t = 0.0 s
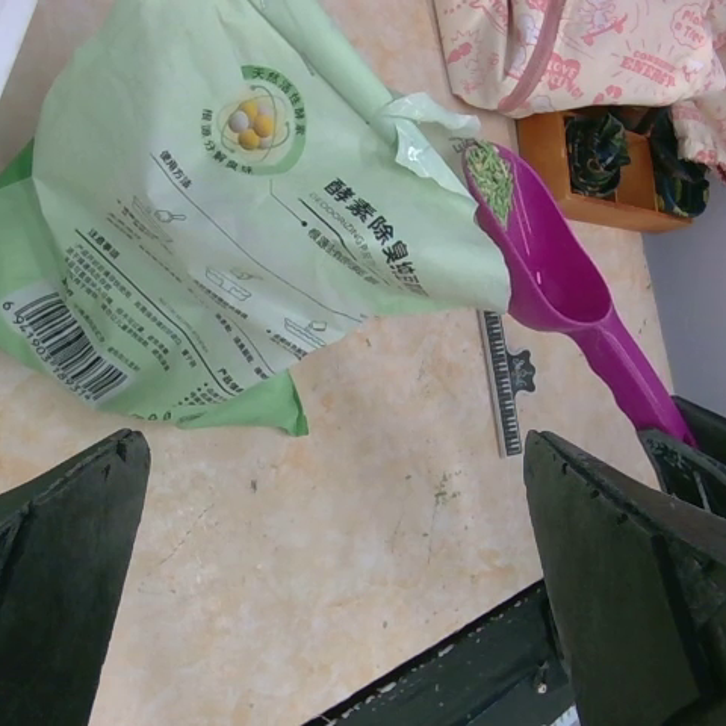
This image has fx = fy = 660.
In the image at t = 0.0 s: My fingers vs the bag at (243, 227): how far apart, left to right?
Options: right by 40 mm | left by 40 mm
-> left by 40 mm
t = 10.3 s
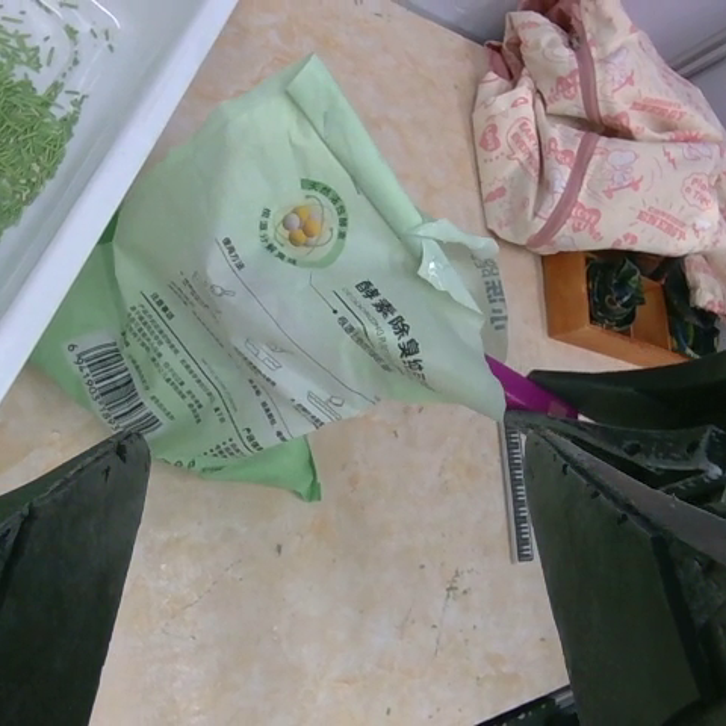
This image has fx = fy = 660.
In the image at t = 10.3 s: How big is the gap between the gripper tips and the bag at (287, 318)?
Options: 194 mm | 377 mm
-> 194 mm
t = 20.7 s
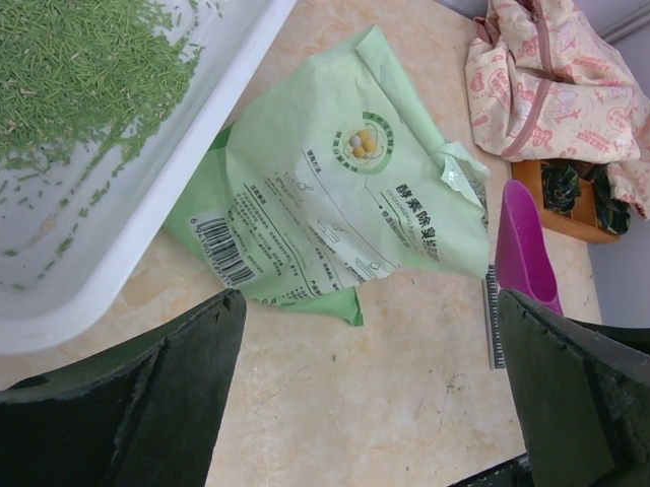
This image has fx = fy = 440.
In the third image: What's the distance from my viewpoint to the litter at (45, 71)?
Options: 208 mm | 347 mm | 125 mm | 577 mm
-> 347 mm
